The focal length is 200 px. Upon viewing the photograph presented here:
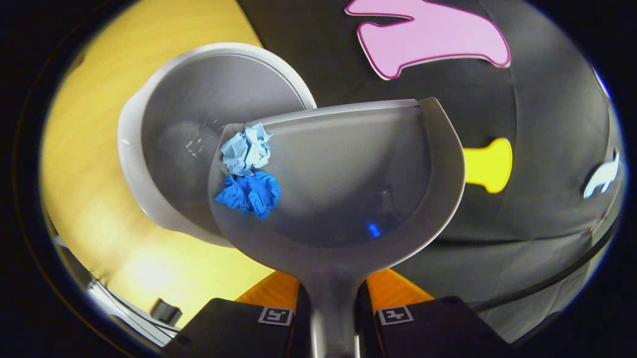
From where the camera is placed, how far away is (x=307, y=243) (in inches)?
5.74

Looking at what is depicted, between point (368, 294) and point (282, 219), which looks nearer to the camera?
point (368, 294)

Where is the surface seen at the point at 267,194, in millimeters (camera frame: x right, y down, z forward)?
(-42, 15, 160)

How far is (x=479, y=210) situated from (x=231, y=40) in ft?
2.277

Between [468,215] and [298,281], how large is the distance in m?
0.430

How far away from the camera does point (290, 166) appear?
0.552 feet

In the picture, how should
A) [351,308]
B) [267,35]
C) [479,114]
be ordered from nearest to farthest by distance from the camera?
[351,308]
[479,114]
[267,35]

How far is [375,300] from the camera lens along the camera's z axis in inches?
3.11

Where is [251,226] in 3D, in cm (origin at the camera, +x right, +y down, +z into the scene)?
(-5.4, 4.3, 14.6)

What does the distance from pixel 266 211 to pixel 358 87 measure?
296 mm

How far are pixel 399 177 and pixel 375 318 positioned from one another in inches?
4.73

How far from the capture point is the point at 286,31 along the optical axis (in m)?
0.293

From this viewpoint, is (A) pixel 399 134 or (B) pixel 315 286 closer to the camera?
(B) pixel 315 286

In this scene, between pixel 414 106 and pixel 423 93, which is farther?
pixel 423 93

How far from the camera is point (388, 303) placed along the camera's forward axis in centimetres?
7.4

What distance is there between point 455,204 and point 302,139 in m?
0.135

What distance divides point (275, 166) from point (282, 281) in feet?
0.354

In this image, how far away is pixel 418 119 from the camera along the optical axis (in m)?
0.151

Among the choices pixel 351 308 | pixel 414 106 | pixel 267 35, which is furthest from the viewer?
pixel 267 35

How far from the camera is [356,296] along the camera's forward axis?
8.9 cm

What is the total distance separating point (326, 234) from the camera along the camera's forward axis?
0.148 m

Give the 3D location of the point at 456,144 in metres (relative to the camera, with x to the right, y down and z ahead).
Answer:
(0.104, -0.030, 0.119)

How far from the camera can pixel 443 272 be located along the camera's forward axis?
426 millimetres
